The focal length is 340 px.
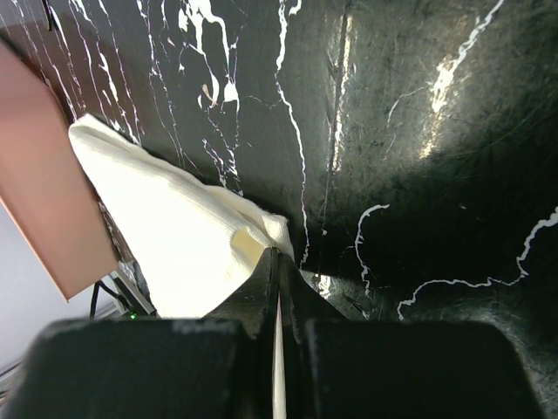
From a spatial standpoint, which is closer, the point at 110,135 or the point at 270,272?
the point at 270,272

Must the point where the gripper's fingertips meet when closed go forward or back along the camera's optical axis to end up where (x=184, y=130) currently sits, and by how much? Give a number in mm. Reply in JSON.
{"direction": "forward", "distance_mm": 20}

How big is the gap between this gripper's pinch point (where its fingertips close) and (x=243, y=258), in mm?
20

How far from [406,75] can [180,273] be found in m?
0.212

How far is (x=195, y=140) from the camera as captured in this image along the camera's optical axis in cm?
16.5

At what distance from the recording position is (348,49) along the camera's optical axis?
3.35 inches

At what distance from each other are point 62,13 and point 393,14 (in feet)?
0.787

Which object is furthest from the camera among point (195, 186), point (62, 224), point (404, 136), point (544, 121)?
point (62, 224)

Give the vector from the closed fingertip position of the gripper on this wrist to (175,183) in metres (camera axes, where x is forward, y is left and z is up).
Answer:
(0.033, 0.055, 0.035)

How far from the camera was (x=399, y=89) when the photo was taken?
8.0cm

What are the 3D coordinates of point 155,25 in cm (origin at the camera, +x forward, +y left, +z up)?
(14.5, 5.4, 8.0)

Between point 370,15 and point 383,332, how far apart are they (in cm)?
7.3

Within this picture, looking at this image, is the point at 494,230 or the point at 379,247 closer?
the point at 494,230

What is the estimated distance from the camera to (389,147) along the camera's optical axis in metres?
0.089

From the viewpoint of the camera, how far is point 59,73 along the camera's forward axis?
0.290 m

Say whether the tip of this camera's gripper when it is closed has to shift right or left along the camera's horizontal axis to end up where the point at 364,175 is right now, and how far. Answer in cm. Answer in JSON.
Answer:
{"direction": "right", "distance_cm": 2.6}

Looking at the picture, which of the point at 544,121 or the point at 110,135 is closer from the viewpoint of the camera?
the point at 544,121

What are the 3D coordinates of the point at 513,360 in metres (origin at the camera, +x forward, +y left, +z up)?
(0.032, -0.022, -0.014)

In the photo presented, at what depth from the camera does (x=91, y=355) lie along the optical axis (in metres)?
0.032

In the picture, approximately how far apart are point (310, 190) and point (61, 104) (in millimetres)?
331

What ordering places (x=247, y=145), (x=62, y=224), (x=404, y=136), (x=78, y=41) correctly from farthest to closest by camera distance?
(x=62, y=224), (x=78, y=41), (x=247, y=145), (x=404, y=136)

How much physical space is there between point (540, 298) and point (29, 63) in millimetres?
466

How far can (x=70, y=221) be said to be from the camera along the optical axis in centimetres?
40.4

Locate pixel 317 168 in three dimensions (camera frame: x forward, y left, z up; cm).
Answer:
(11.2, -1.2, 1.5)

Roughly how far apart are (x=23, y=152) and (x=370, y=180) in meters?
0.357

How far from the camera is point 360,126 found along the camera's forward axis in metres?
0.093

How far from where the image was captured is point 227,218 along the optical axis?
15.6 centimetres
